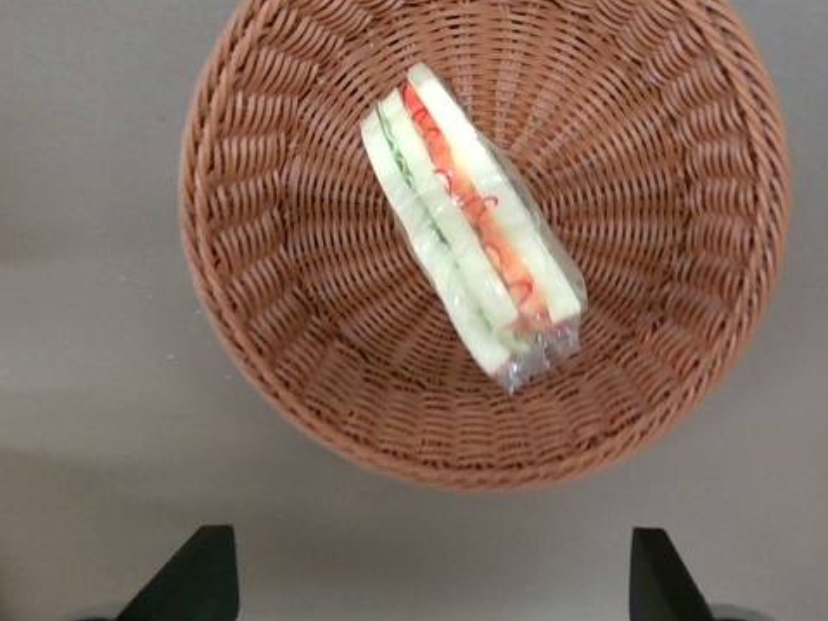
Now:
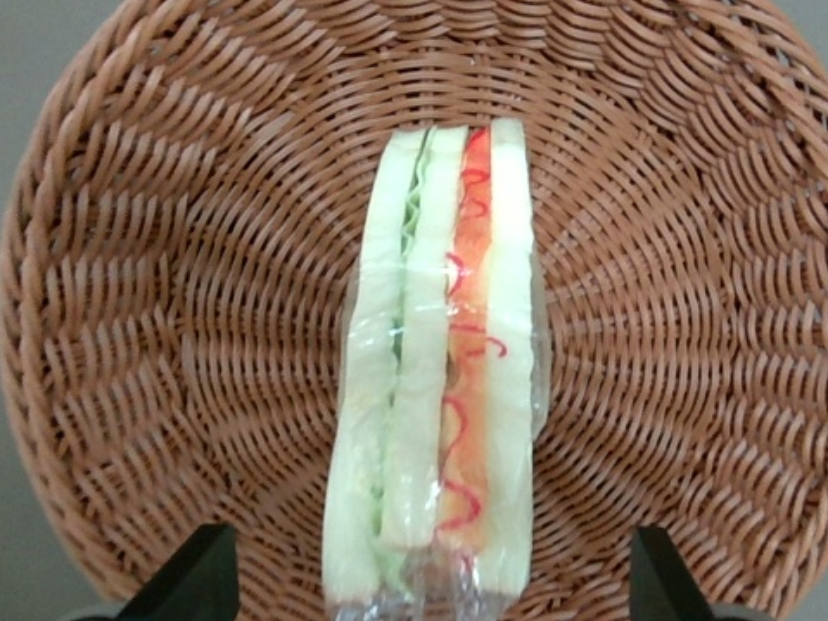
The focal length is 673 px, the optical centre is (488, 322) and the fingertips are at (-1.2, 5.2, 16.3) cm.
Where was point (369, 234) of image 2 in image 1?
[387, 189]
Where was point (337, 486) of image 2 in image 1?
[458, 320]
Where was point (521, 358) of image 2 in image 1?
[507, 197]
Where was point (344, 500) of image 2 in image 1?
[465, 324]
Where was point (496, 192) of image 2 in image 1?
[436, 115]
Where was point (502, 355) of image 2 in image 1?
[496, 203]
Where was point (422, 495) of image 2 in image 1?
[501, 298]
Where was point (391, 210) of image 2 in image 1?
[388, 169]
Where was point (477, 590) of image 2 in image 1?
[556, 323]
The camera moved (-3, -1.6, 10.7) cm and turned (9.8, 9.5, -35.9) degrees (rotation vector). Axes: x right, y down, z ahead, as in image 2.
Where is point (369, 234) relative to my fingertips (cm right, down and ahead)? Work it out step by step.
Same point in image 1: (387, 189)
Lens distortion: small
With the camera's turn undone = (387, 189) rotated by (-9.8, -9.5, 35.9) degrees = (344, 229)
Shift in x = 344 - 369 = -25 px
Pixels from centre = 344 - 488 = -144 px
Depth = (focal length · move right - pixels from centre · move ahead) / shift = (673 · (-3) - (-144) · 10.7) / (-25) = (-2019 - (-1540.8)) / (-25) = -478.2 / (-25) = 19.1 cm
Right of the camera = (x - centre x) · depth / focal length = (369 - 488) · 19.1 / 673 = -3.4 cm
Down from the camera = (y - centre y) · depth / focal length = (234 - 322) · 19.1 / 673 = -2.5 cm
Offset = (right, down, depth) - fingertips = (-3.4, -2.5, 19.1) - (-1.2, 5.2, 16.3) = (-2.2, -7.7, 2.8) cm
Between the fingers? no
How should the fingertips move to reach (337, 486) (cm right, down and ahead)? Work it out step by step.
Same point in image 1: (458, 320)
Lens distortion: small
With the camera's turn undone = (458, 320) rotated by (-9.8, -9.5, 35.9) degrees = (322, 377)
Shift in y = 377 - 486 = -109 px
Pixels from centre = 377 - 322 = 55 px
Depth = (focal length · move down - pixels from centre · move ahead) / shift = (673 · (-1.6) - 55 · 10.7) / (-109) = (-1076.8 - 588.5) / (-109) = -1665.3 / (-109) = 15.3 cm
Right of the camera = (x - centre x) · depth / focal length = (337 - 488) · 15.3 / 673 = -3.4 cm
Down from the camera = (y - centre y) · depth / focal length = (486 - 322) · 15.3 / 673 = 3.7 cm
Offset = (right, down, depth) - fingertips = (-3.4, 3.7, 15.3) - (-1.2, 5.2, 16.3) = (-2.2, -1.5, -1.0) cm
Between the fingers? maybe
